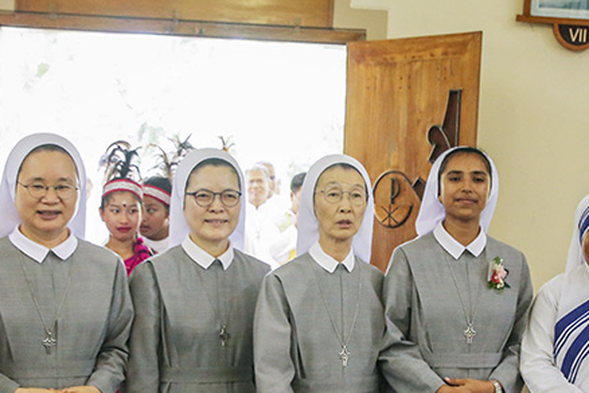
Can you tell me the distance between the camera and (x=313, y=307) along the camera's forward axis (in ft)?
10.5

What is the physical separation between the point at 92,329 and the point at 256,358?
1.73 feet

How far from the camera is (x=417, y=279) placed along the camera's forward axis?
3.27 m

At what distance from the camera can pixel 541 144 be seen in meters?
5.46

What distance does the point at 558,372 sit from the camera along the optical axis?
10.3 feet

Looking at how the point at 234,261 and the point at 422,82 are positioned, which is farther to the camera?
the point at 422,82

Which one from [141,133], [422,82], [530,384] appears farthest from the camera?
[141,133]

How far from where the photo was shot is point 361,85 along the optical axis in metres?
5.50

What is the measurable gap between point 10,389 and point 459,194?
5.23 feet

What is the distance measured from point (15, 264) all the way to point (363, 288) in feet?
3.70

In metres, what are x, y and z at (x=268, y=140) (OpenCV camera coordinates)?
(-0.19, -0.43, 7.63)

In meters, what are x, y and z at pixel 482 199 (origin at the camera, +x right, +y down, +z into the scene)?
(0.67, 0.01, 3.36)

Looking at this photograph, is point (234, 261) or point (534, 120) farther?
point (534, 120)

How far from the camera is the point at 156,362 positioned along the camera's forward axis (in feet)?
10.5

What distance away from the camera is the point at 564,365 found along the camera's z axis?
3160mm

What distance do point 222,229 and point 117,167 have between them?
2.47m

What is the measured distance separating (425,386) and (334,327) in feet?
1.21

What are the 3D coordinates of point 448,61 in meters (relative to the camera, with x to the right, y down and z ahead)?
(0.84, -0.73, 5.17)

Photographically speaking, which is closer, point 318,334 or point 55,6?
point 318,334

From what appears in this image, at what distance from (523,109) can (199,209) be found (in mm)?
2776

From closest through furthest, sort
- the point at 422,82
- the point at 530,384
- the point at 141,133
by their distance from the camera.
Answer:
the point at 530,384, the point at 422,82, the point at 141,133

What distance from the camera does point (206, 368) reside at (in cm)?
323

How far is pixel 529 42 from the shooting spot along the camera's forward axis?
549 centimetres
